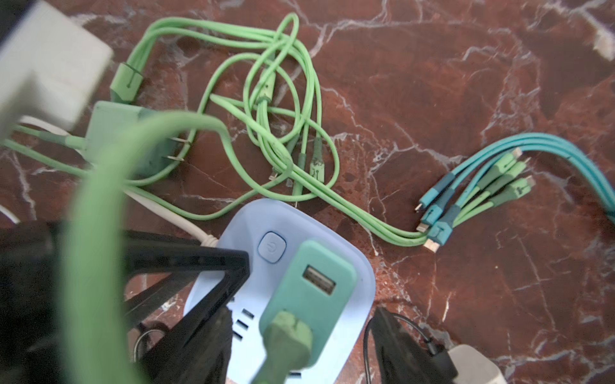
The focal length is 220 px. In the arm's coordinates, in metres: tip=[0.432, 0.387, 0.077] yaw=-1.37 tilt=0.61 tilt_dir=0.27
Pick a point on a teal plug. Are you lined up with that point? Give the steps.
Teal plug: at (292, 299)
Spot straight below the gripper: (297, 317)
Gap right in the picture ≈ -0.001 m
Gap up in the picture ≈ 0.011 m
Picture right, in the arm's axes = (cos(yaw), sin(yaw)) = (cos(-1.37), sin(-1.37)) = (0.199, -0.980)
Picture up, in the arm's axes = (-sin(yaw), cos(yaw)) = (0.980, 0.199)
Move = gap right × picture right + gap up × picture up = -0.001 × (0.199, -0.980) + 0.011 × (0.980, 0.199) = (0.011, 0.003) m
Target = tip + move = (0.432, 0.387) + (0.011, 0.003) = (0.443, 0.390) m
Distance to move = √(0.011² + 0.003²) = 0.011 m
Lined up (within 0.02 m)? 0.011 < 0.02, so yes
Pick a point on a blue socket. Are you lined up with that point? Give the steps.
Blue socket: at (299, 219)
Spot straight below the gripper: (297, 317)
Gap right in the picture ≈ 0.000 m
Gap up in the picture ≈ 0.041 m
Picture right, in the arm's axes = (cos(yaw), sin(yaw)) = (cos(-1.37), sin(-1.37)) = (0.199, -0.980)
Picture up, in the arm's axes = (-sin(yaw), cos(yaw)) = (0.980, 0.199)
Move = gap right × picture right + gap up × picture up = 0.000 × (0.199, -0.980) + 0.041 × (0.980, 0.199) = (0.040, 0.008) m
Target = tip + move = (0.432, 0.387) + (0.040, 0.008) = (0.472, 0.395) m
Distance to move = √(0.040² + 0.008²) = 0.041 m
Lined up (within 0.02 m)? 0.041 ≥ 0.02, so no
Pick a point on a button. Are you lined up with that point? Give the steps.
Button: at (271, 246)
Spot straight below the gripper: (297, 317)
Gap right in the picture ≈ -0.017 m
Gap up in the picture ≈ 0.025 m
Picture right, in the arm's axes = (cos(yaw), sin(yaw)) = (cos(-1.37), sin(-1.37)) = (0.199, -0.980)
Picture up, in the arm's axes = (-sin(yaw), cos(yaw)) = (0.980, 0.199)
Move = gap right × picture right + gap up × picture up = -0.017 × (0.199, -0.980) + 0.025 × (0.980, 0.199) = (0.021, 0.022) m
Target = tip + move = (0.432, 0.387) + (0.021, 0.022) = (0.453, 0.409) m
Distance to move = √(0.021² + 0.022²) = 0.030 m
Lined up (within 0.02 m)? 0.030 ≥ 0.02, so no
